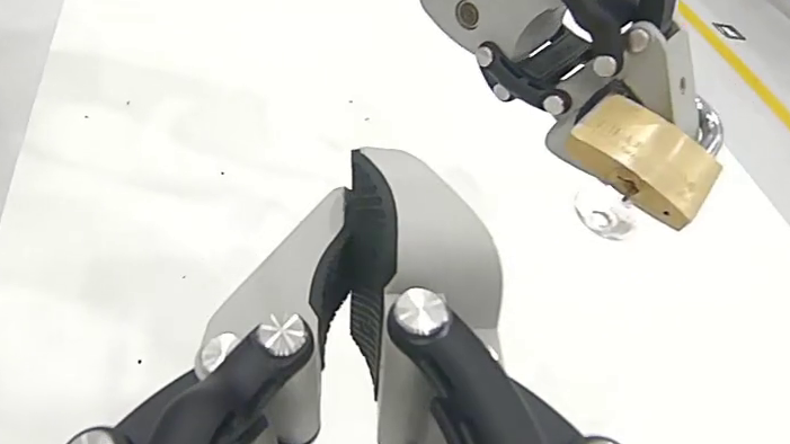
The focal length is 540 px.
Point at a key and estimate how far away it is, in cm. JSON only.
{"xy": [607, 216], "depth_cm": 40.8}
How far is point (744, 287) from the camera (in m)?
0.38
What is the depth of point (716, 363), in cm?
33.3
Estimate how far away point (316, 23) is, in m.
0.52
